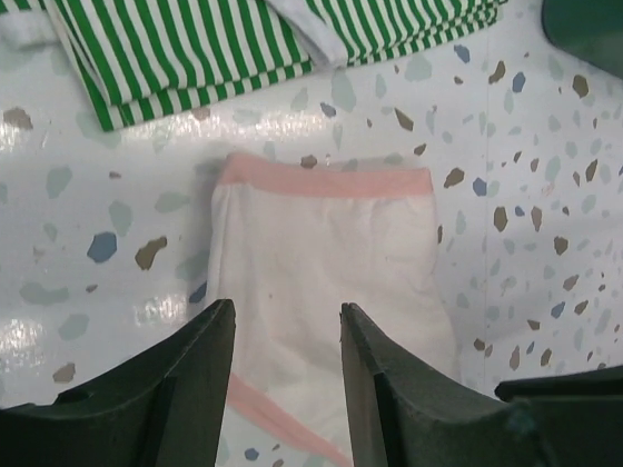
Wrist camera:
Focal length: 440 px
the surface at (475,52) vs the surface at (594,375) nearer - the surface at (594,375)
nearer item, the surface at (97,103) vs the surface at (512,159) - the surface at (97,103)
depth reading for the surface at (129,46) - 18.9 cm
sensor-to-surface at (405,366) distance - 9.0 cm
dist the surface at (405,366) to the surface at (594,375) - 20.2 cm
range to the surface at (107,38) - 18.3 cm
